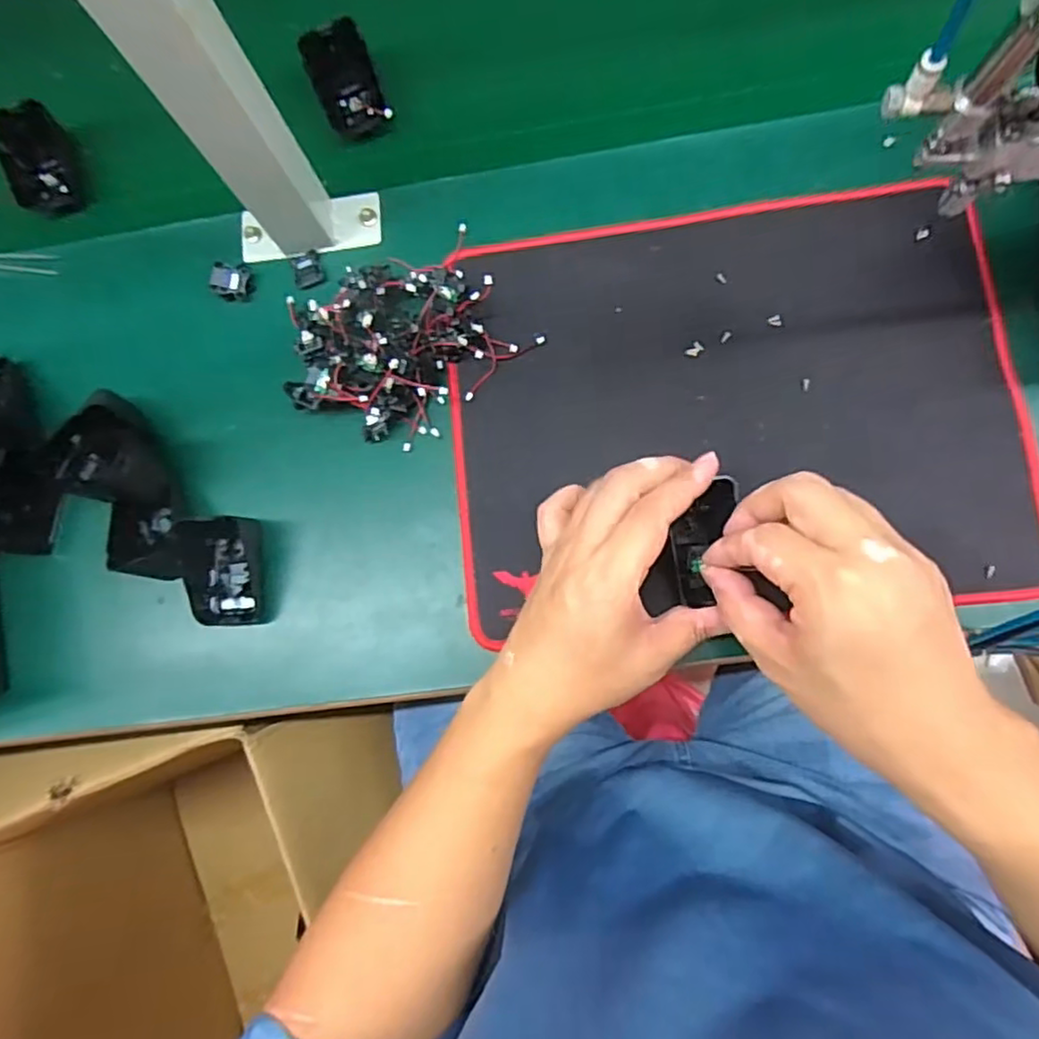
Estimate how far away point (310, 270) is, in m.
0.462
